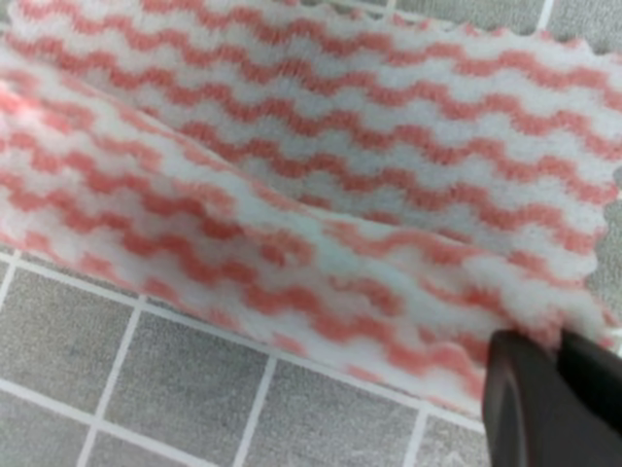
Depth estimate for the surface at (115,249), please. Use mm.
171 mm.
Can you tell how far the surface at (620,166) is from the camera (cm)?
17.7 cm.
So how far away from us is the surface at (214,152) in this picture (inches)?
7.3 in.
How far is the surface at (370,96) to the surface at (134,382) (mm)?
118 mm.
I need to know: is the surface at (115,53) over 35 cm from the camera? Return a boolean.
False
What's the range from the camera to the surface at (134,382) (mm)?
191 mm.
